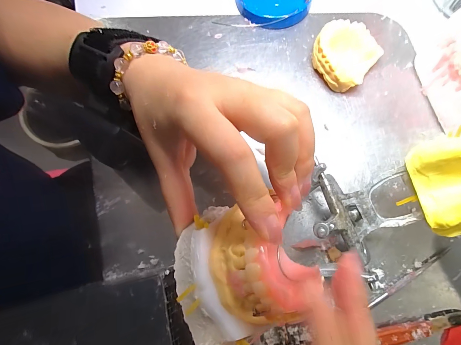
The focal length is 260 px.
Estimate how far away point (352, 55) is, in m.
0.229
